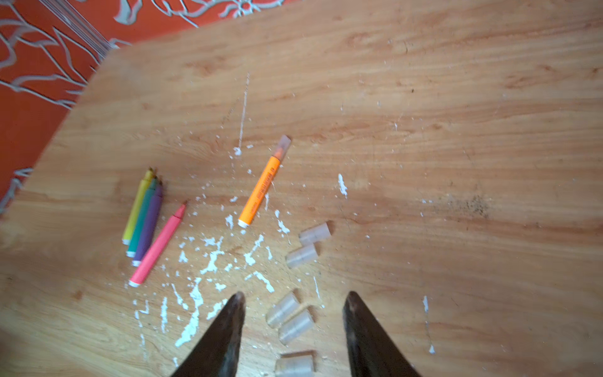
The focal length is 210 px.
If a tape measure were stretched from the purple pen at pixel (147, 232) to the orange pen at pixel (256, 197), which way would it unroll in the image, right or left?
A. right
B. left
A.
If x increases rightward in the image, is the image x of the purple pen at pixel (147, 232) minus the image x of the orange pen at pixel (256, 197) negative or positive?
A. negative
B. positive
A.
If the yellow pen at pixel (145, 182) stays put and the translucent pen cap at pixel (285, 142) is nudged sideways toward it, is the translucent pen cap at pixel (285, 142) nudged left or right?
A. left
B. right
A.
